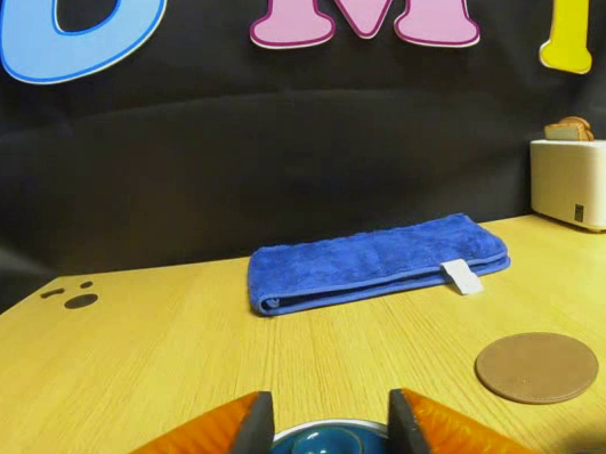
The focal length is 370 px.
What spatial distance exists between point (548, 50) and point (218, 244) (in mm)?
696

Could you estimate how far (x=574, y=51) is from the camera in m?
0.47

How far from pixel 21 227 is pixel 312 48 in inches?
22.44

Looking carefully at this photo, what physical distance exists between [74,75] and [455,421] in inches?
22.92

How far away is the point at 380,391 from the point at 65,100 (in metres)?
0.56

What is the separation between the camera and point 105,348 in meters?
0.32

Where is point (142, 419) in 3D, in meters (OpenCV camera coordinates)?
(-0.121, 0.158, 0.214)

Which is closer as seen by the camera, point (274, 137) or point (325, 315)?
point (325, 315)

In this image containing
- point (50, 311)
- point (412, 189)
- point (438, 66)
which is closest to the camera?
point (50, 311)

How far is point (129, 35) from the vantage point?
39.6 cm

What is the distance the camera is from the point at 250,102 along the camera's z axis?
0.48 meters

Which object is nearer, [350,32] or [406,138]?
[350,32]

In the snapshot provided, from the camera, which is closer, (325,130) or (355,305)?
(355,305)

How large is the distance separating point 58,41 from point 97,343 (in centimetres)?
46.4

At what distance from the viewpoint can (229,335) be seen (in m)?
0.35

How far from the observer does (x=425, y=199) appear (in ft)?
1.92

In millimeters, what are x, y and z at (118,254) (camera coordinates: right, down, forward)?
(-307, 51, 550)

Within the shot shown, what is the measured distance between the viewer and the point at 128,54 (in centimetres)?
41.0

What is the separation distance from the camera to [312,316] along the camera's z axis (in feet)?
1.22

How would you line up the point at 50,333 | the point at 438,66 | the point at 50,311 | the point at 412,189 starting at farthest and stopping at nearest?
the point at 412,189
the point at 438,66
the point at 50,311
the point at 50,333

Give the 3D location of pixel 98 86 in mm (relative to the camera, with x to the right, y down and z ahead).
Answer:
(-293, -225, 424)

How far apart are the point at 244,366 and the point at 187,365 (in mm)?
53

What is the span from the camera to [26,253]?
0.52 meters
